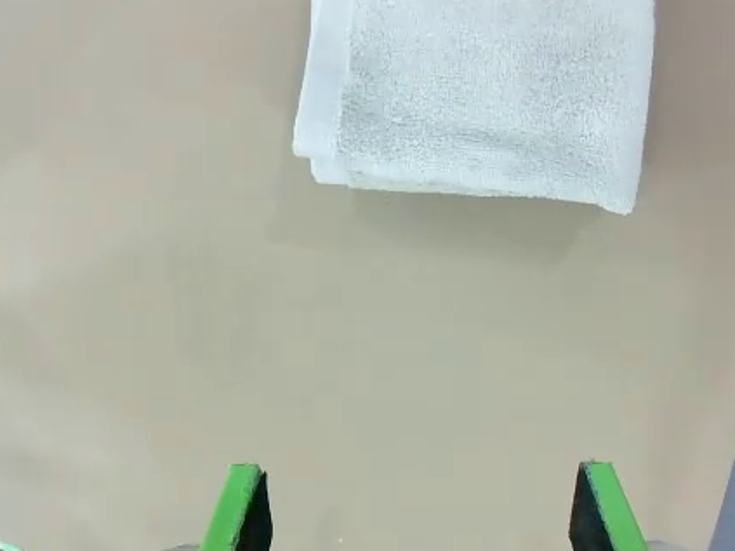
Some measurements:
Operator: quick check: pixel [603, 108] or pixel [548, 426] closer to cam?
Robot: pixel [603, 108]
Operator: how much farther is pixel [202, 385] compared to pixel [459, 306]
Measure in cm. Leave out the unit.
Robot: 6.0
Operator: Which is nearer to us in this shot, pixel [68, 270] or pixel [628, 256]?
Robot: pixel [628, 256]
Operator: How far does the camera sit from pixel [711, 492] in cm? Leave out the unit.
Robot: 36.2
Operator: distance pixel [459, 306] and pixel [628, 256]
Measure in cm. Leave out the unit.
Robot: 10.5
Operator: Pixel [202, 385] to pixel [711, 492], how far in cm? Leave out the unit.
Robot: 36.4
